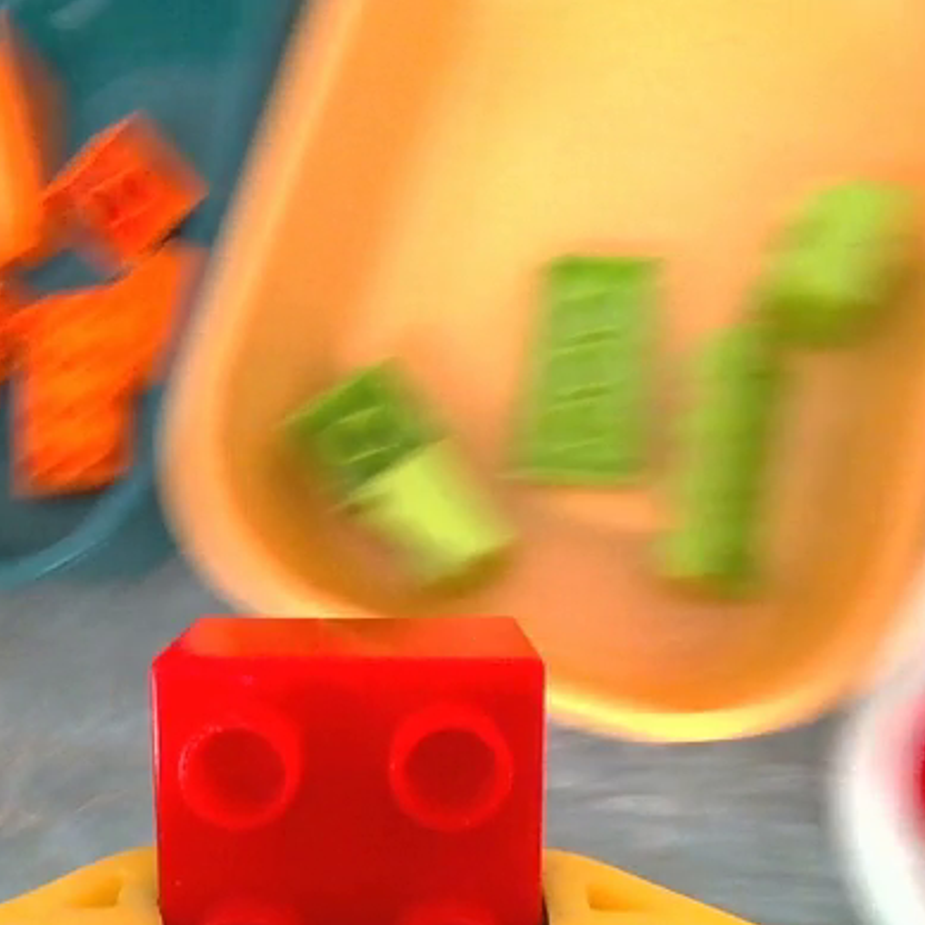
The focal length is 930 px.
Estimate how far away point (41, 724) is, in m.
0.28
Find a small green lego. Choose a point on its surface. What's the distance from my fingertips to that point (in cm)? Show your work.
Where the fingertips would meet: pixel (374, 903), depth ~ 9.3 cm
Small green lego: pixel (595, 334), depth ~ 25.2 cm
Ahead = object depth - fingertip depth = 25.2 - 9.3 = 15.9 cm
Right of the fingertips ~ 6.1 cm
Down from the fingertips ~ -9.5 cm
Distance = sqrt(ahead**2 + right**2 + down**2) = sqrt(15.9**2 + 6.1**2 + (-9.5)**2) = 19.5 cm
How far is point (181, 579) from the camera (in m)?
0.28
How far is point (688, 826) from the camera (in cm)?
23.8
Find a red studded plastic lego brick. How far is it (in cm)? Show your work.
Location: (348, 764)
Edges: (160, 876), (538, 876)
Size in the image = 538 - 160 = 378 px
True size ~ 2.8 cm
Distance = focal length * true size / size in the image = 930 * 2.8 / 378 = 6.9 cm
